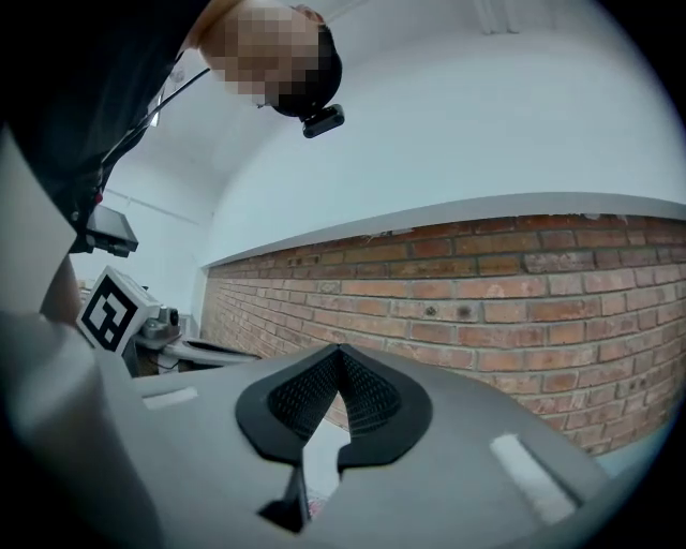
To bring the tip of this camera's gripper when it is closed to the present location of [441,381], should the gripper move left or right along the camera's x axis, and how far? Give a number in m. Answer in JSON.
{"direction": "right", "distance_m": 0.054}

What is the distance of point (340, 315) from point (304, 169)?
0.62 meters

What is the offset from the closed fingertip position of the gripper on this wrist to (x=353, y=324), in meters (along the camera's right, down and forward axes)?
(0.043, 0.114, 0.398)

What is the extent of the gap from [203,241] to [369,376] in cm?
302.9

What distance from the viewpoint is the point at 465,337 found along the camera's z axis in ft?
1.03

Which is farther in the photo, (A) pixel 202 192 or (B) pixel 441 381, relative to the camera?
(A) pixel 202 192

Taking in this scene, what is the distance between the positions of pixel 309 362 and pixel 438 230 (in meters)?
0.46

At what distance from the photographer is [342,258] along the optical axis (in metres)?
0.59

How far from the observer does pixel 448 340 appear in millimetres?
337

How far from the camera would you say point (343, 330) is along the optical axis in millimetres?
519

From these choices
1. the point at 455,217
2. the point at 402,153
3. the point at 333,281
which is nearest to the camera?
the point at 455,217

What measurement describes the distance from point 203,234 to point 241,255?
197.0 cm

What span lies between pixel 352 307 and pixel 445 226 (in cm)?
37.2

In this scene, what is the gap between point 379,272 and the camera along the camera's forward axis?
1.598 ft

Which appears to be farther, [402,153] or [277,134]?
[277,134]

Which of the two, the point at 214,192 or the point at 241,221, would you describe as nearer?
the point at 241,221

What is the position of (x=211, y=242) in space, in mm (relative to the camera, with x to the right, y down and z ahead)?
(-1641, -375, 1689)

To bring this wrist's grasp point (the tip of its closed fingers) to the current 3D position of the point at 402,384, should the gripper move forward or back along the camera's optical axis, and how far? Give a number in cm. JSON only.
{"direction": "back", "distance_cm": 4.3}

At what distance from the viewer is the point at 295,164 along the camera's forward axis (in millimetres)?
706

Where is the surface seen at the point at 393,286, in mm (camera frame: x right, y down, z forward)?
(150, 41, 452)

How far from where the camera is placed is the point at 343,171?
0.47m

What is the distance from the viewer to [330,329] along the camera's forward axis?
552mm

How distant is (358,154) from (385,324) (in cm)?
53.4

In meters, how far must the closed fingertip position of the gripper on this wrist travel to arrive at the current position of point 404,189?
0.37

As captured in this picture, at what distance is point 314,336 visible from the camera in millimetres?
587

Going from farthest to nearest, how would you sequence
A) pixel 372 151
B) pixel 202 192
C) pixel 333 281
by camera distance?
1. pixel 202 192
2. pixel 333 281
3. pixel 372 151

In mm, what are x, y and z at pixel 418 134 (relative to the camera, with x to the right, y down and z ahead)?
(208, -376, 334)
